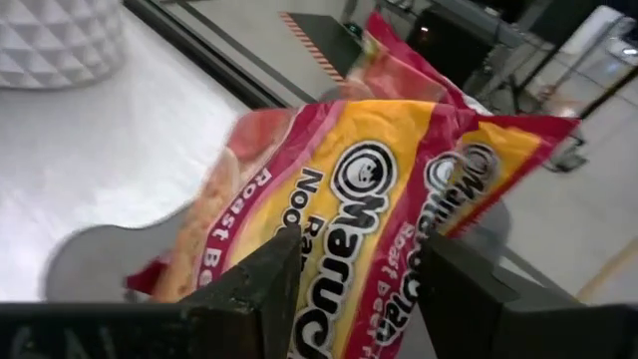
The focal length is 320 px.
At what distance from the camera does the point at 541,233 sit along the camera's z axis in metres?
1.704

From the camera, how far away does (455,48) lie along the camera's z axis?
75.98 inches

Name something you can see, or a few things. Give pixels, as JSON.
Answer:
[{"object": "red-and-yellow packets", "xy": [369, 189]}]

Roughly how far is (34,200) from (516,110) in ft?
8.968

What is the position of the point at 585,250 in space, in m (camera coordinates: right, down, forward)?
(1.438, 0.374, 1.734)

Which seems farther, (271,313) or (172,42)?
(172,42)

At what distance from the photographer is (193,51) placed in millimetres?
304

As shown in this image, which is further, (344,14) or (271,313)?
(344,14)

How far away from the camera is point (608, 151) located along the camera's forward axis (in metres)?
2.660

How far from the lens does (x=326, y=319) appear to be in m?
0.091

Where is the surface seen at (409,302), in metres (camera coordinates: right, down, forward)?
(0.025, 0.034, 0.090)

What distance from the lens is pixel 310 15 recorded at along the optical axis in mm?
2402

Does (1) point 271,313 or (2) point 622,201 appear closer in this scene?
(1) point 271,313

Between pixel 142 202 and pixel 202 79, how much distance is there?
0.142 meters

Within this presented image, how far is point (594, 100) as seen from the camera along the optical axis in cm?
240.9

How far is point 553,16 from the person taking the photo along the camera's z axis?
7.136 feet

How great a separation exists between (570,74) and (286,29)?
2460 mm

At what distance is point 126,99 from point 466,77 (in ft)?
6.910
